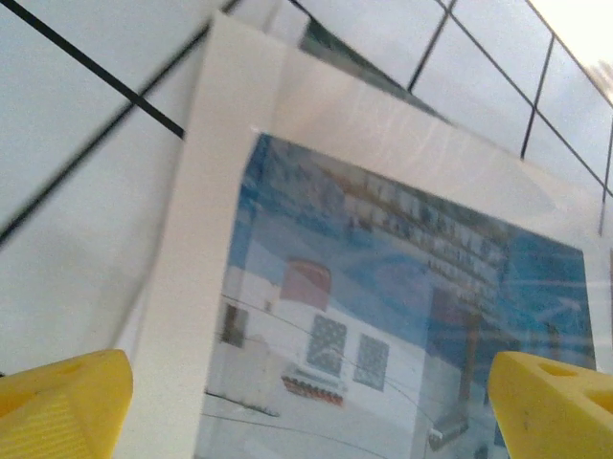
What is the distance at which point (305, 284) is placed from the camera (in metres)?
0.161

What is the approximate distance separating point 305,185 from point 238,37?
2.93 inches

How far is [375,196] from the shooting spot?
0.623 feet

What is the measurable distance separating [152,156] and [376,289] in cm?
11.2

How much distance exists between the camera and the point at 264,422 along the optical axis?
0.141 metres

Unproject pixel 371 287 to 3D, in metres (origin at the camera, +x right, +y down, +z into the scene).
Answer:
(0.031, 0.026, 0.176)

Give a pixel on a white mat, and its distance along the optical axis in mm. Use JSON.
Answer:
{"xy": [183, 287], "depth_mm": 137}

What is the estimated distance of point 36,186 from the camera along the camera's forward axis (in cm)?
12.2

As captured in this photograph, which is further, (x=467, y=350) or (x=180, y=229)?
(x=467, y=350)

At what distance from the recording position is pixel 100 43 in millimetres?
142

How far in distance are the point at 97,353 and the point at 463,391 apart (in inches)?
6.75

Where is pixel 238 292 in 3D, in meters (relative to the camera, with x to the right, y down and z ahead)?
(-0.026, 0.023, 0.147)

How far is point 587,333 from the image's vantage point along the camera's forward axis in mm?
252

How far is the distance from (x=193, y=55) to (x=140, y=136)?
0.147 ft

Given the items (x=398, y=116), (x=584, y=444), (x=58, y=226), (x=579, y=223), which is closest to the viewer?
(x=584, y=444)

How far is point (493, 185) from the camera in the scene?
239 mm

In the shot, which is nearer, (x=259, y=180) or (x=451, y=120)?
(x=259, y=180)

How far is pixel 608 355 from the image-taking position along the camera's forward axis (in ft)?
0.851
